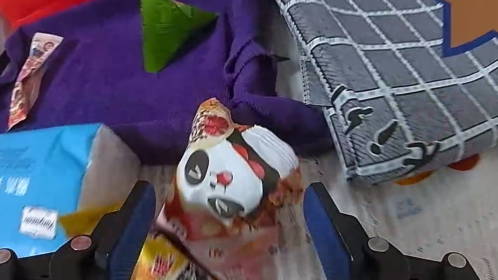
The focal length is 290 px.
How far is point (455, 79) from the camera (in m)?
0.163
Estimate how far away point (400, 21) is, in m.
0.205
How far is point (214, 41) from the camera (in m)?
0.253
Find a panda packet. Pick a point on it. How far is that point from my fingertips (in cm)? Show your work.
Where the fingertips would meet: pixel (231, 191), depth ≈ 12.9 cm
Panda packet: pixel (235, 173), depth ≈ 11.5 cm
Forward = object depth - fingertip depth = 11.5 - 12.9 = -1.4 cm
Right of the fingertips ≈ 0.1 cm
Down from the fingertips ≈ -1.2 cm
Distance = √(forward² + right² + down²) = √((-1.4)² + 0.1² + (-1.2)²) = 1.8 cm
